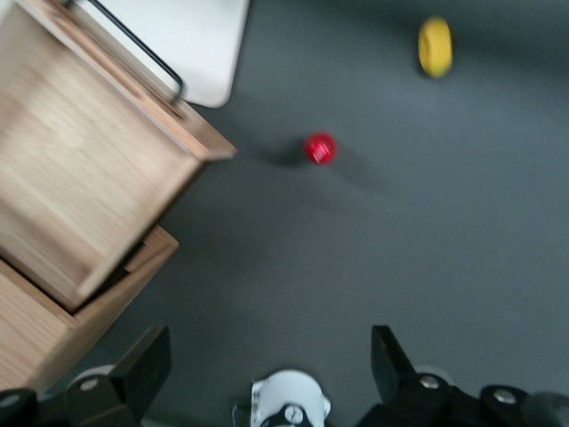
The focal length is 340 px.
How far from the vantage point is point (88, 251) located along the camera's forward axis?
452mm

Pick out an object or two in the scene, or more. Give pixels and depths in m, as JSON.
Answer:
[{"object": "red cap", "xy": [320, 148], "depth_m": 0.507}]

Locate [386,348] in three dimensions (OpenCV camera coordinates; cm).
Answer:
(3.3, 4.6, 11.6)

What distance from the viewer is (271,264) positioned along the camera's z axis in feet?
2.384

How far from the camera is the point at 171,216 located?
71.2cm

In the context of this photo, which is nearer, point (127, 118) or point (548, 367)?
point (127, 118)

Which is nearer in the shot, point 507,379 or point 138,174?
point 138,174

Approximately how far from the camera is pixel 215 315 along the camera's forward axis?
76.4cm

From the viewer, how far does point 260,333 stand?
0.769 m

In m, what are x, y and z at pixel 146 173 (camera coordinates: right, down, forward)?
(-0.173, -0.050, 0.416)

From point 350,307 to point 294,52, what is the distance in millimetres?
526

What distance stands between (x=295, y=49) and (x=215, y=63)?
0.150 meters

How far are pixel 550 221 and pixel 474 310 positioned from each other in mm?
233

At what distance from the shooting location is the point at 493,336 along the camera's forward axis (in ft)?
2.431

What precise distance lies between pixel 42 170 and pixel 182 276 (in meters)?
0.376

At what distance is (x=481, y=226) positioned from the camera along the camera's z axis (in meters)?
0.682

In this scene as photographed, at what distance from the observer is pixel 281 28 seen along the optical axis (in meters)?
0.613

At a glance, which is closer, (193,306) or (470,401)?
(470,401)
